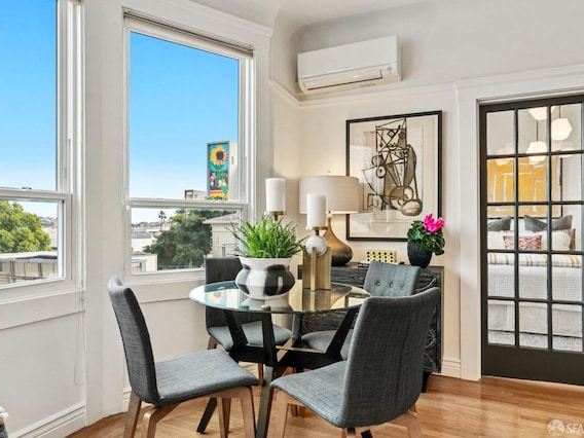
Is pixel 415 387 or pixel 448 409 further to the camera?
pixel 448 409

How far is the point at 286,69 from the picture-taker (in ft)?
11.5

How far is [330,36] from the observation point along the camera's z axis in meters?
3.60

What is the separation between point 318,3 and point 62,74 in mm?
2012

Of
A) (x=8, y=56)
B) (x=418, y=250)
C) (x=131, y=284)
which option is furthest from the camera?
(x=418, y=250)

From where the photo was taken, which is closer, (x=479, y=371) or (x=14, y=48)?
(x=14, y=48)

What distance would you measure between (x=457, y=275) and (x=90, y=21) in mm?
2983

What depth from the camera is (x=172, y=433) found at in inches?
88.4

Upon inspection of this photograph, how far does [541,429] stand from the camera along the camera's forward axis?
2.34 meters

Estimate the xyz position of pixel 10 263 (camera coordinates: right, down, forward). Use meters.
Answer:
(-1.37, 0.22, 1.97)

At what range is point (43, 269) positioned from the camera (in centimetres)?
213

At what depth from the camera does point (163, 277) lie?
2.67 meters

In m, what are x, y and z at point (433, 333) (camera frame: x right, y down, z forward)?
(0.98, 0.80, 2.85)

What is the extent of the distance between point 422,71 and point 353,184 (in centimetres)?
111

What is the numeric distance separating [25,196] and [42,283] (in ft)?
1.47

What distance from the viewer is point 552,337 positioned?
301cm

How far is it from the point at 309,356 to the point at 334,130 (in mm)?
2153

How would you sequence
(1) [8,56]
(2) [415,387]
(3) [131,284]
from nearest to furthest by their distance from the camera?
1. (2) [415,387]
2. (1) [8,56]
3. (3) [131,284]

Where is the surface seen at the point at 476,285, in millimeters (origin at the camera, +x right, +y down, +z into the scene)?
(1389, 499, 3090)

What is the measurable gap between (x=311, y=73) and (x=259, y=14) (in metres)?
0.63

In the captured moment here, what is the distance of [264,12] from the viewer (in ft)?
10.3

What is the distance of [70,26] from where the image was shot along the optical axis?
2240mm

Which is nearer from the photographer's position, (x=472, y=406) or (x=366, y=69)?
(x=472, y=406)
